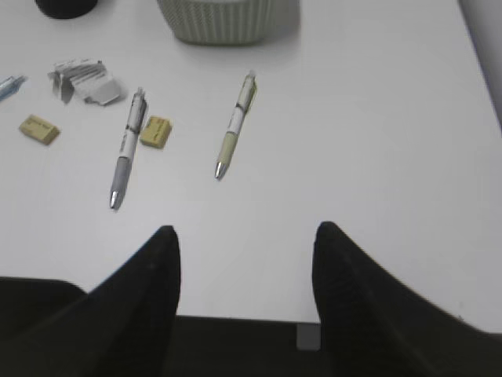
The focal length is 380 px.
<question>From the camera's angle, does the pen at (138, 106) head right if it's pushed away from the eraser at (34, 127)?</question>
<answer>yes</answer>
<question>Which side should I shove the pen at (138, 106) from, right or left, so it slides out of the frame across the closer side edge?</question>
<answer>right</answer>
